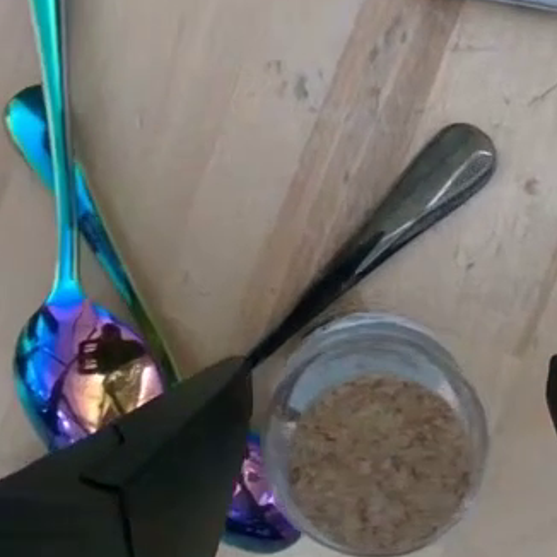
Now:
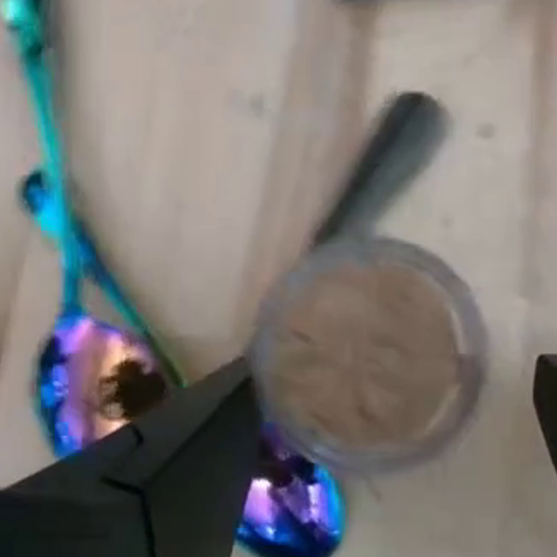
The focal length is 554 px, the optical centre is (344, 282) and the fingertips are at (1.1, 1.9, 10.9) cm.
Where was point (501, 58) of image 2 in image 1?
out of view
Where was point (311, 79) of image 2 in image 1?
[365, 77]
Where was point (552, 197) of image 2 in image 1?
out of view
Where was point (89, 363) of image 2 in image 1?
[77, 336]
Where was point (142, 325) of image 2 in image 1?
[135, 298]
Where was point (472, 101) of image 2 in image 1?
[525, 148]
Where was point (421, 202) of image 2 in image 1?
[448, 239]
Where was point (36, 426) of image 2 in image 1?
[12, 387]
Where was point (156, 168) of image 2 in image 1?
[173, 127]
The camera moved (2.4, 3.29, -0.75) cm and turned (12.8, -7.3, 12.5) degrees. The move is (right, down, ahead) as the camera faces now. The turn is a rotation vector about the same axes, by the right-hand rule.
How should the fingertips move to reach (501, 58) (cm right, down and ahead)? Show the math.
Match in image 1: out of view, so can't triangulate
Depth ≈ 14.3 cm
Right of the camera = (x − centre x) × depth / focal length = (501 − 344) × 14.3 / 554 = 4.1 cm
Down from the camera = (y − centre y) × depth / focal length = (58 − 282) × 14.3 / 554 = -5.8 cm
From the fingertips = (right, down, depth) − fingertips = (4.1, -5.8, 14.3) − (1.1, 1.9, 10.9) = (3.0, -7.7, 3.4) cm
Between the fingers? no
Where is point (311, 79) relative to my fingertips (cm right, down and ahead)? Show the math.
Match in image 1: (365, 77)
Lens distortion: small
With the camera's turn undone = (365, 77) rotated by (-12.8, 7.3, -12.5) degrees = (403, 200)
Disparity in y = 200 − 79 = 121 px
Pixels from centre = 200 − 282 = -82 px
Depth = (focal length × move down − pixels from centre × move ahead) / disparity = (554 × 3.29 − (-82) × (-0.75)) / 121 = (1822.66 − 61.5) / 121 = 1761.16 / 121 = 14.6 cm
Right of the camera = (x − centre x) × depth / focal length = (311 − 344) × 14.6 / 554 = -0.9 cm
Down from the camera = (y − centre y) × depth / focal length = (79 − 282) × 14.6 / 554 = -5.3 cm
From the fingertips = (right, down, depth) − fingertips = (-0.9, -5.3, 14.6) − (1.1, 1.9, 10.9) = (-2.0, -7.2, 3.7) cm
Between the fingers? no
